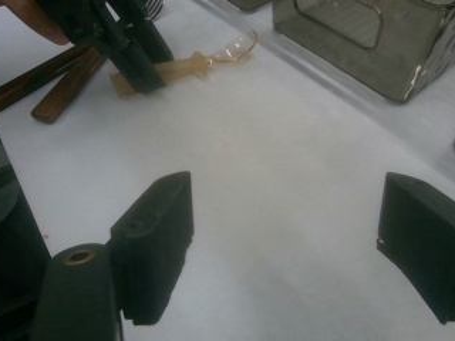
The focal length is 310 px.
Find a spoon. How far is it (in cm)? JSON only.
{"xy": [192, 66], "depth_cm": 26.4}
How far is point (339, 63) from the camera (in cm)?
25.6
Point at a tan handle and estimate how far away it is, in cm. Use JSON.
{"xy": [49, 110], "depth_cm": 23.8}
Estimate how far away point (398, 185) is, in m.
0.09
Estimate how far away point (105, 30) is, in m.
0.20
